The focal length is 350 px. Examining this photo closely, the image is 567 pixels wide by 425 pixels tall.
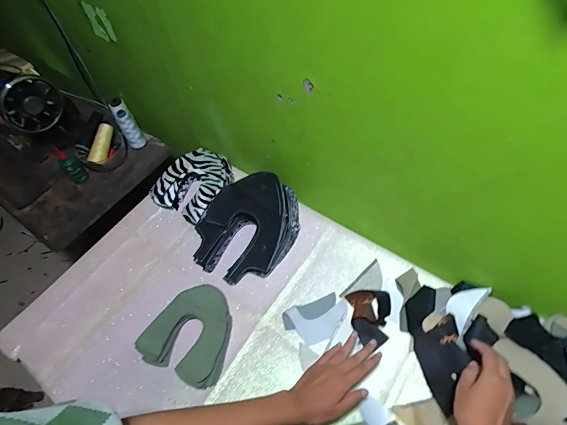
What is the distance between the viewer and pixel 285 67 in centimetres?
55.5

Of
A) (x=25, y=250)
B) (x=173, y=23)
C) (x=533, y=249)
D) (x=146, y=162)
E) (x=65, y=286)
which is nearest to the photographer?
(x=533, y=249)

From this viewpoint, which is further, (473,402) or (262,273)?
(262,273)

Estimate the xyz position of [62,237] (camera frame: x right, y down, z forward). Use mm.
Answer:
(-534, 61, 854)

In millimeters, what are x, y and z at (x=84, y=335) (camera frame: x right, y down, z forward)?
(-407, 251, 721)

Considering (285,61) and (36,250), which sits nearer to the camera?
(285,61)

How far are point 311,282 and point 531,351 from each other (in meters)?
0.393

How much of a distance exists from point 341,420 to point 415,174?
428 mm

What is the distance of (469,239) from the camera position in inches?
23.87

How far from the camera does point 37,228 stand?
0.912 meters

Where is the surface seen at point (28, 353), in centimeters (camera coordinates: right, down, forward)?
(-51.3, 28.3, 71.0)

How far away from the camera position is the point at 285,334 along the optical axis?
0.680 meters

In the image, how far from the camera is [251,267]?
2.429ft

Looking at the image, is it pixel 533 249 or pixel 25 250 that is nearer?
pixel 533 249

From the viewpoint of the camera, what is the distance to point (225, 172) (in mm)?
867

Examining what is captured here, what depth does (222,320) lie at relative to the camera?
2.249ft

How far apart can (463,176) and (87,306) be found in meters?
0.767

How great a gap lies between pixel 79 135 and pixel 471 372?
1095 millimetres

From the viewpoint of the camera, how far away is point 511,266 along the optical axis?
0.584 metres

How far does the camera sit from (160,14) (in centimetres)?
71.0

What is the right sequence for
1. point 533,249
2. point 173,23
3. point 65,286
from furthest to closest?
point 65,286, point 173,23, point 533,249

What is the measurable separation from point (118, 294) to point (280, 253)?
363 millimetres

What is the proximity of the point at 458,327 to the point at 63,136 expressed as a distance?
1091mm
